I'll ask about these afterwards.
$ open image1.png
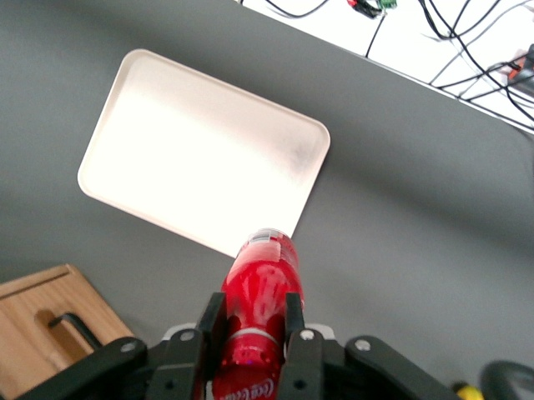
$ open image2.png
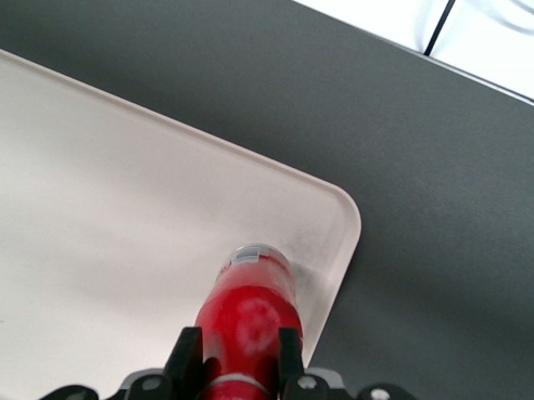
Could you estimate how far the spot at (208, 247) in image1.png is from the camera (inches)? 21.9 inches
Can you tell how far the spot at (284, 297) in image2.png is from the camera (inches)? 6.9 inches
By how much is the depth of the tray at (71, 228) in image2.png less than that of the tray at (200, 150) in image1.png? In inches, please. 8.4 inches
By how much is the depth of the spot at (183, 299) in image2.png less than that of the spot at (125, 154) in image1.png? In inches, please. 8.5 inches
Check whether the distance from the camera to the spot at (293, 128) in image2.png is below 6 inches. No
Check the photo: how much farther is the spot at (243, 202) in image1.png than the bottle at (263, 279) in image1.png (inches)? 15.6 inches
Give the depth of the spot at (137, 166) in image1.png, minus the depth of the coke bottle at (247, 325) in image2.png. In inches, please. 16.0 inches
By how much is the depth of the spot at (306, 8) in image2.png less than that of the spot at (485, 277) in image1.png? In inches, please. 7.9 inches
